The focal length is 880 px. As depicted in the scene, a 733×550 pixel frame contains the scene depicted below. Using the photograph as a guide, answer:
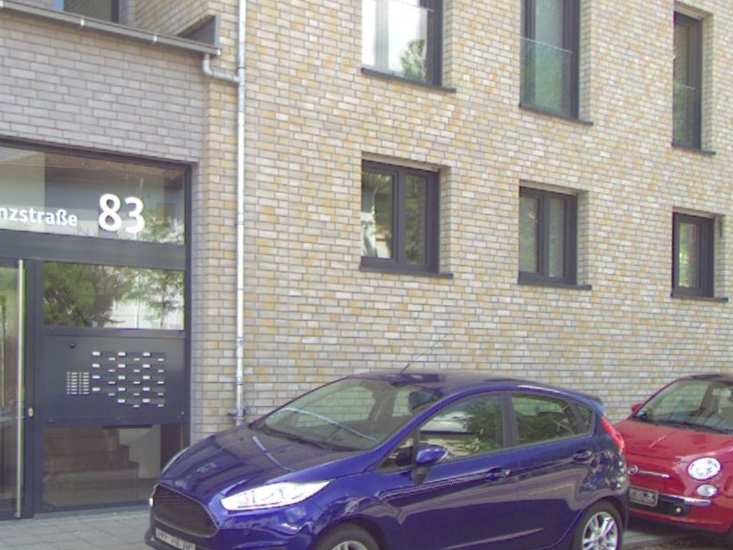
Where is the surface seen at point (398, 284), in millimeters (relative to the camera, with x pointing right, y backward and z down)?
(329, -10442, 117)

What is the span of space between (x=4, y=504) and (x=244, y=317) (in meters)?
2.99

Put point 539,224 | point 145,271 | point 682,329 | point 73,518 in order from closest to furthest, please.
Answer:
point 73,518, point 145,271, point 539,224, point 682,329

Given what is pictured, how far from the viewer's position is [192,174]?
8.92 metres

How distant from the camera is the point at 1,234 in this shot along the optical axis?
7559 millimetres

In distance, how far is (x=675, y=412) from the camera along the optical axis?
9.16m

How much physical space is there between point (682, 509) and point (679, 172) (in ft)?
23.4

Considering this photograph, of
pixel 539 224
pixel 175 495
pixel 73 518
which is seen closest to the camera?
pixel 175 495

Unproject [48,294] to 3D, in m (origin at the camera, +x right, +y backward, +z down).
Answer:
(-4.58, -12.28, 0.24)

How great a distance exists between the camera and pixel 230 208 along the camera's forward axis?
8.95m

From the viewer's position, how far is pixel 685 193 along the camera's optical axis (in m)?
14.4

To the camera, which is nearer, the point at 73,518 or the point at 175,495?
the point at 175,495

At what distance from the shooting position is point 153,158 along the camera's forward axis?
28.5 ft

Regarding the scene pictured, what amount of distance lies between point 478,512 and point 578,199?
7385mm

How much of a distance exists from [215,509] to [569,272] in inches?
335

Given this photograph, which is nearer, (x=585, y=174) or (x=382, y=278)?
(x=382, y=278)

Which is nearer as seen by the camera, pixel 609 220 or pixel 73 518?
pixel 73 518

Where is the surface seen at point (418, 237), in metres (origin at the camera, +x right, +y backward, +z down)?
(0.59, -11.32, -0.43)

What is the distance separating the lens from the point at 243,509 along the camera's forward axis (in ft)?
17.1

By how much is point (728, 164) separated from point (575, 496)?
981cm

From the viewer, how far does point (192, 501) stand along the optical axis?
547cm

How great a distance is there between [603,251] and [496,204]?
2222 mm

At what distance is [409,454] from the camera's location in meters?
5.78
